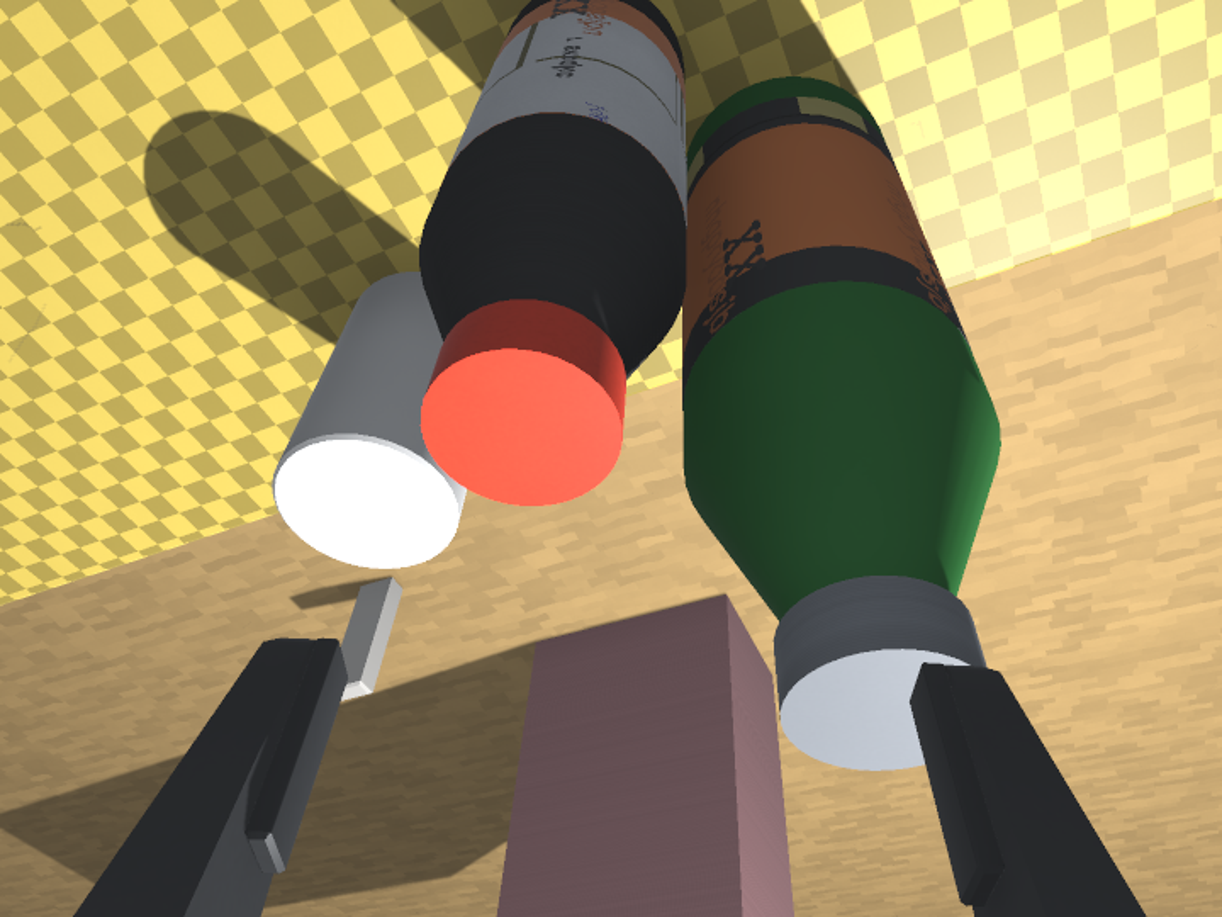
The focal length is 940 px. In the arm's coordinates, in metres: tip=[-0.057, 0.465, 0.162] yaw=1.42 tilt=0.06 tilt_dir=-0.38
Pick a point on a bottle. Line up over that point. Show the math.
Bottle: pixel (557, 250)
Going straight down, the gripper lands at: (645, 312)
Error right in the image ≈ -0.014 m
Error up in the image ≈ 0.013 m
Image right, in the arm's axes = (cos(yaw), sin(yaw)) = (cos(1.42), sin(1.42)) = (0.150, 0.989)
Image up, in the arm's axes = (-sin(yaw), cos(yaw)) = (-0.989, 0.150)
Move = error right * image right + error up * image up = -0.014 * (0.150, 0.989) + 0.013 * (-0.989, 0.150) = (-0.015, -0.012) m
New position = tip + move = (-0.057, 0.465) + (-0.015, -0.012) = (-0.072, 0.453) m
Length of the move = sqrt((-0.015)^2 + (-0.012)^2) = 0.019 m
Lined up already (within 0.02 m)? 0.019 < 0.02, so yes
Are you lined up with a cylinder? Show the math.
Cylinder: pixel (372, 440)
Going straight down, the gripper lands at: (645, 312)
Error right in the image ≈ -0.067 m
Error up in the image ≈ -0.066 m
Image right, in the arm's axes = (cos(yaw), sin(yaw)) = (cos(1.42), sin(1.42)) = (0.150, 0.989)
Image up, in the arm's axes = (-sin(yaw), cos(yaw)) = (-0.989, 0.150)
Move = error right * image right + error up * image up = -0.067 * (0.150, 0.989) + (-0.066) * (-0.989, 0.150) = (0.055, -0.076) m
New position = tip + move = (-0.057, 0.465) + (0.055, -0.076) = (-0.002, 0.389) m
Length of the move = sqrt(0.055^2 + (-0.076)^2) = 0.094 m
Lined up (within 0.02 m)? 0.094 >= 0.02, so no
